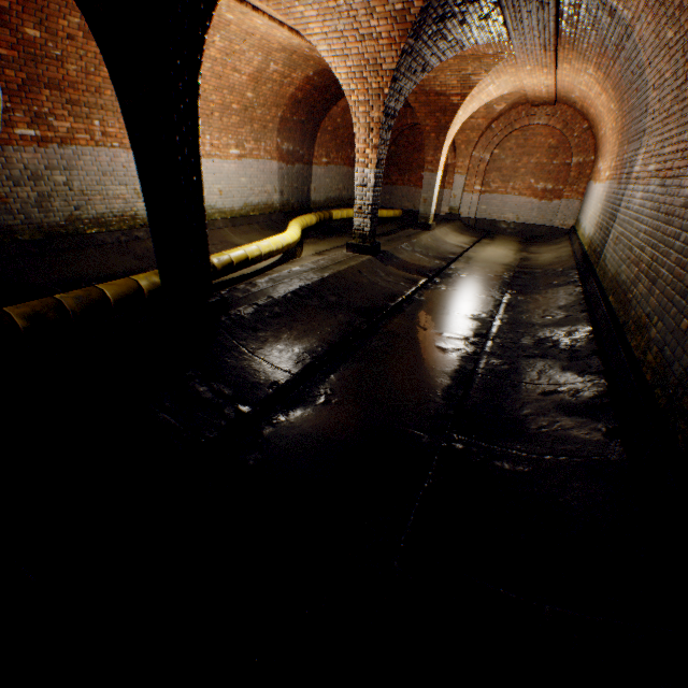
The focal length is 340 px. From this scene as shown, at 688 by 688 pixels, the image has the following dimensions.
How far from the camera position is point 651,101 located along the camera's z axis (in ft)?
17.3

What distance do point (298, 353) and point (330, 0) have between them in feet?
18.7

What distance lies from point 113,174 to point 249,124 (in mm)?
4462

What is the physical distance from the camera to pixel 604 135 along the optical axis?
995cm

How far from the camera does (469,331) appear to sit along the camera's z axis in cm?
563

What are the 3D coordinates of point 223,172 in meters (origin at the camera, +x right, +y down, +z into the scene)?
(-3.48, -4.94, 9.91)

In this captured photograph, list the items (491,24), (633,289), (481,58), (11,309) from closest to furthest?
1. (11,309)
2. (633,289)
3. (491,24)
4. (481,58)

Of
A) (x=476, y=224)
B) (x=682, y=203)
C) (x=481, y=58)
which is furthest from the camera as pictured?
(x=476, y=224)

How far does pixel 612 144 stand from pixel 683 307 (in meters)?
8.64

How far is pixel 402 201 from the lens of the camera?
17.4 meters

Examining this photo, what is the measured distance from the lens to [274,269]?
25.6 ft

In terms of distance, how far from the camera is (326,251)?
9875 mm

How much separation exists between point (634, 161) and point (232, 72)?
899 cm

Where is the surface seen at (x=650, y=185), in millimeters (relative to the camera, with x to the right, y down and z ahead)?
(4172, -2155, 4676)

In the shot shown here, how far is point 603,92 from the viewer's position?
8258 millimetres

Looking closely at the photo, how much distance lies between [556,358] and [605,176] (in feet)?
24.9

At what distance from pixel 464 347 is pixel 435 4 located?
524 cm

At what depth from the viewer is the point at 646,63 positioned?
5137 millimetres

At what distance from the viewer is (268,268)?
7.89m

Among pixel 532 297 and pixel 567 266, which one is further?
pixel 567 266

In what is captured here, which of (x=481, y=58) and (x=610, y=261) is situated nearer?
(x=610, y=261)

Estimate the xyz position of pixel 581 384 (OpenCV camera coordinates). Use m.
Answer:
(2.50, 0.43, 3.63)
